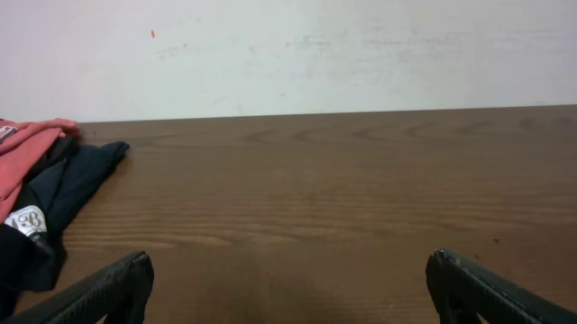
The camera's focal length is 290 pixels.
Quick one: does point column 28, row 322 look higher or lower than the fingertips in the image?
Lower.

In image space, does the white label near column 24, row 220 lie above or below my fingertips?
Above.

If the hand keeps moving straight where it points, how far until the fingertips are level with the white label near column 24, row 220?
0.171 m.

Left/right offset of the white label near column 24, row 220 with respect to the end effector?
0.275 m left.

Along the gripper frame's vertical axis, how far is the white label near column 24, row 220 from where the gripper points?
0.114 m down.

